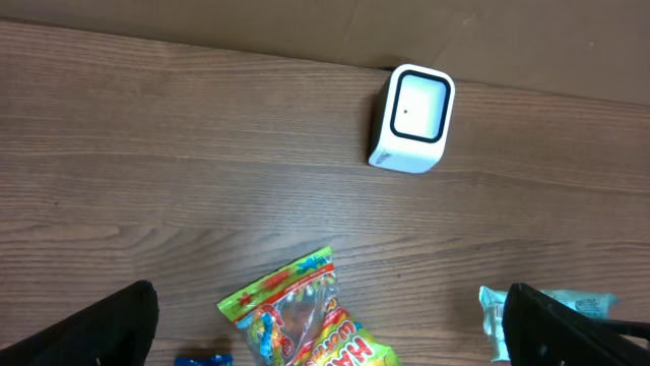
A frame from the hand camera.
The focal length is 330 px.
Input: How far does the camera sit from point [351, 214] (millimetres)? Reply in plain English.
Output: I'd say 444 mm.
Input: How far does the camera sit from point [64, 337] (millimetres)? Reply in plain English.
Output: I'd say 61 mm.
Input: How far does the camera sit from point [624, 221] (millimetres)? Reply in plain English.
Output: I'd say 536 mm.
